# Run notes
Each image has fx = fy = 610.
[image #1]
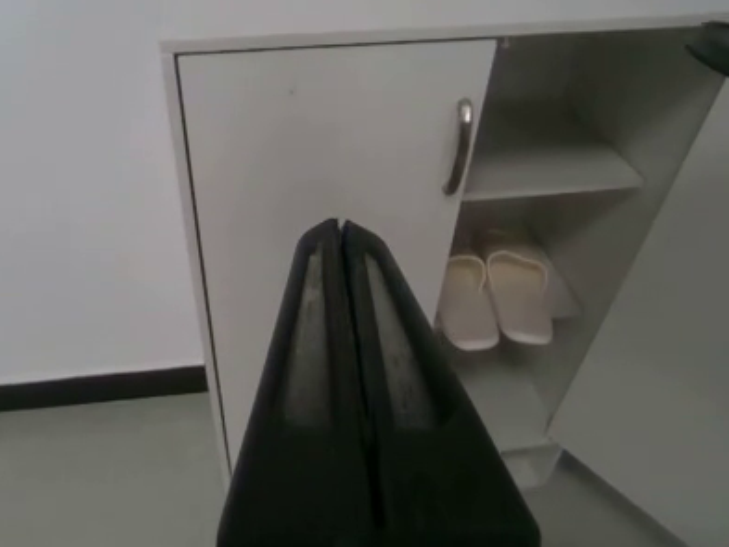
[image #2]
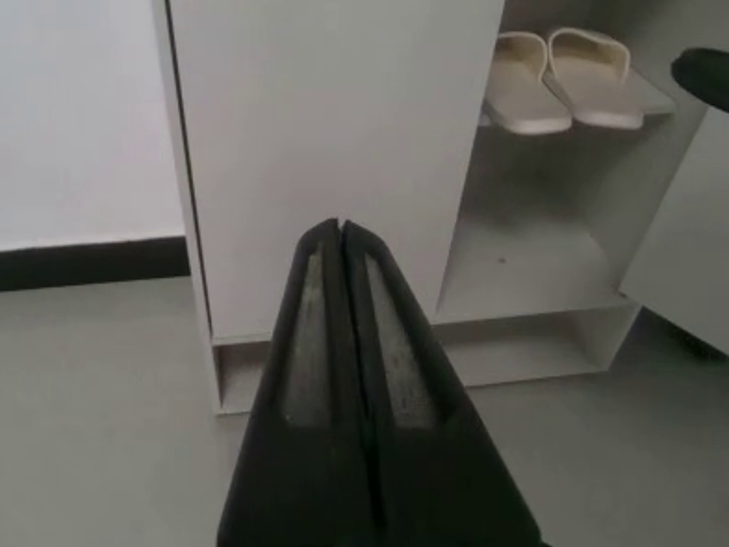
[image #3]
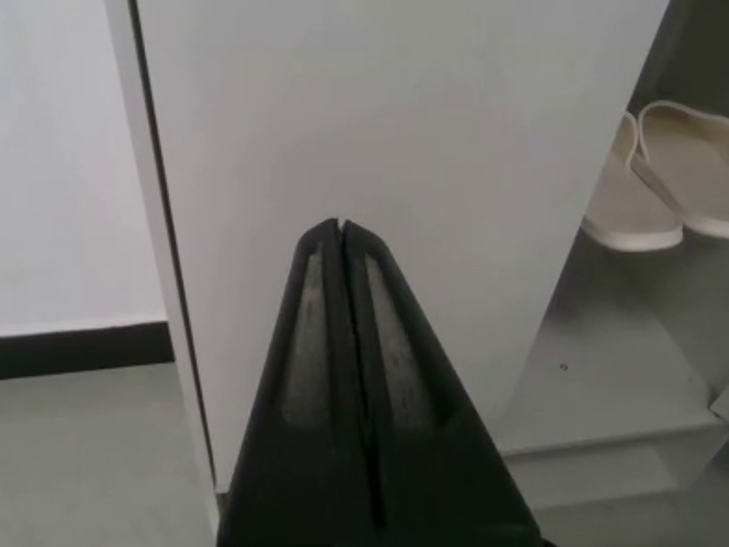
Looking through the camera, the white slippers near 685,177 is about 20.5 inches away.
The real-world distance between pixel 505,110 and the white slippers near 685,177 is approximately 11.0 inches.
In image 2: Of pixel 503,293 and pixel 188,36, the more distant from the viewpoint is pixel 503,293.
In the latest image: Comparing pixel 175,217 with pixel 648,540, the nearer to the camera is pixel 175,217.
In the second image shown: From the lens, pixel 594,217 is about 33.8 inches away.
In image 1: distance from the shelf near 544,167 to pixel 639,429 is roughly 15.3 inches
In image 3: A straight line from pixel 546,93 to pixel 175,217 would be 7.7 inches long.
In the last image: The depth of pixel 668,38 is 26.1 inches.
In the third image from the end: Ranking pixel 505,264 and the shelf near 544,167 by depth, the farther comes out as pixel 505,264.
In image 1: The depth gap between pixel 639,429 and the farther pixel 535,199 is 6.0 inches.
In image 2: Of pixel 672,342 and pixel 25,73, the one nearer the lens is pixel 25,73.
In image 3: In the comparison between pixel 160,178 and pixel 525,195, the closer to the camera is pixel 160,178.
